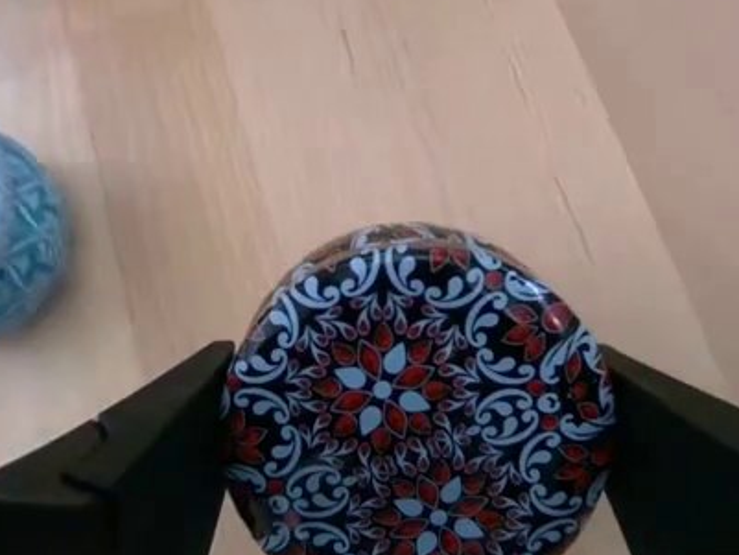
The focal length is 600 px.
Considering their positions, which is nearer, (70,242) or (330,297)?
(330,297)

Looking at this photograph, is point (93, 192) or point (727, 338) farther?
point (93, 192)

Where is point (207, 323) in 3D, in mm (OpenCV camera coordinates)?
(-44, 13, 163)

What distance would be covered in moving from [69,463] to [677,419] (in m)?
0.073

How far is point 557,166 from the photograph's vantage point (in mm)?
154

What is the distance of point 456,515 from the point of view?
8.8 centimetres

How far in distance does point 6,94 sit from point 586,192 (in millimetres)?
178

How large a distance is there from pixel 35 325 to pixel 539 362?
14.9cm

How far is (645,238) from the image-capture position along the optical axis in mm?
148

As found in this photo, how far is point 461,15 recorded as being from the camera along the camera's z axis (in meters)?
0.166

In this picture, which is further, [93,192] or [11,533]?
[93,192]

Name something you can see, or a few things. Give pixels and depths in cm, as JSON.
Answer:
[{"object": "patterned tin", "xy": [415, 408], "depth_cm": 8.5}]

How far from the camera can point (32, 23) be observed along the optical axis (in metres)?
0.190

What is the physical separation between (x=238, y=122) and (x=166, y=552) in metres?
0.126

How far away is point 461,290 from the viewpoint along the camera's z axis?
0.082m

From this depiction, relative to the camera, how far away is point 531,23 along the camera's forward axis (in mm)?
162

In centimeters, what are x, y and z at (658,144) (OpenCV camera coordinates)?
(7.3, -3.4, 15.1)

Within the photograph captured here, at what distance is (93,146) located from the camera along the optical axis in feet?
0.585
